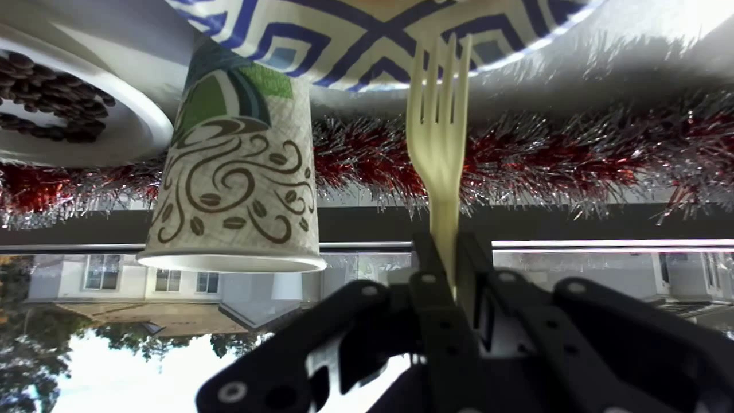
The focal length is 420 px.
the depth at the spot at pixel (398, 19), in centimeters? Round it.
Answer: 18 centimeters
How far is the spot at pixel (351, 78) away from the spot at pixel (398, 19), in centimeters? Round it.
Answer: 3 centimeters
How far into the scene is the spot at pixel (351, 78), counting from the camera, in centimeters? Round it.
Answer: 19 centimeters
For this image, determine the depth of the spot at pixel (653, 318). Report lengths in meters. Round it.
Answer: 0.11 meters
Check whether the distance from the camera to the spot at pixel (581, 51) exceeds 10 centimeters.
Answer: Yes
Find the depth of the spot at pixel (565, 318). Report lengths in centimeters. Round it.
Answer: 10 centimeters
